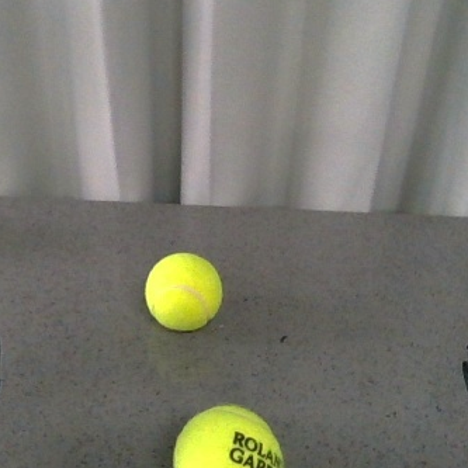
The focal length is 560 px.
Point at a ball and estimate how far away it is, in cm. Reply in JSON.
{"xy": [229, 464], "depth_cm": 32.0}
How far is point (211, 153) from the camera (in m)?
0.648
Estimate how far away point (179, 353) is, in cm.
47.3
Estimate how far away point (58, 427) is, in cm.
40.8
